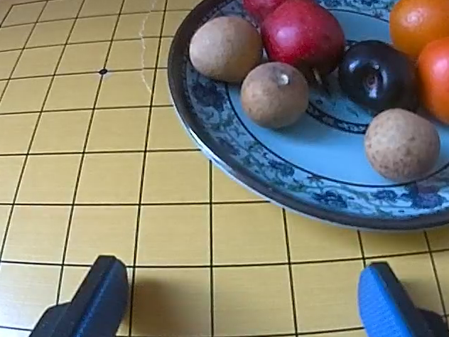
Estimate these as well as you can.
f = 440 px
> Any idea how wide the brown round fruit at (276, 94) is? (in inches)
0.9
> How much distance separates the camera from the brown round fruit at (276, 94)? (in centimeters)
14.0
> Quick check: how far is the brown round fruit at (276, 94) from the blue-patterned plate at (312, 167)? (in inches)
1.1
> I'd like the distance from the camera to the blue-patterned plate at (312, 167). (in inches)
5.7
